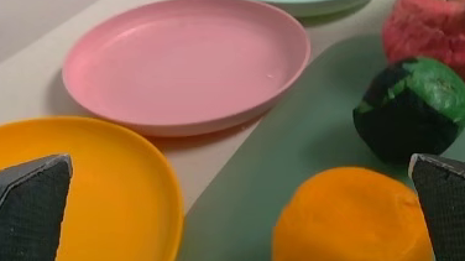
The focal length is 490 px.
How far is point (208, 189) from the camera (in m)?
0.288
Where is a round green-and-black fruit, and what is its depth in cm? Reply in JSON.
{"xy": [414, 108], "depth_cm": 25.3}
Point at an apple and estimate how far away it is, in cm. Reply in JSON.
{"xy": [445, 21], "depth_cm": 29.4}
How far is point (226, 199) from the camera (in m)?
0.281
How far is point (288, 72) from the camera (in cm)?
36.2
